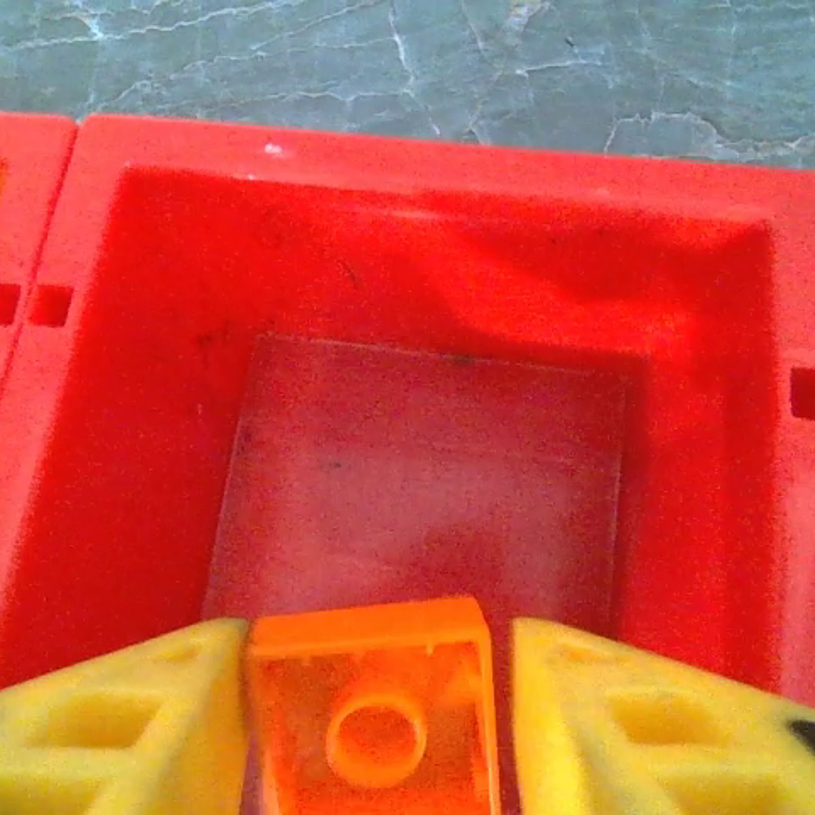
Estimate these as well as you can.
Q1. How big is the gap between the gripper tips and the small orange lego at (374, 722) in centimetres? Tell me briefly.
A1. 0.9 cm.

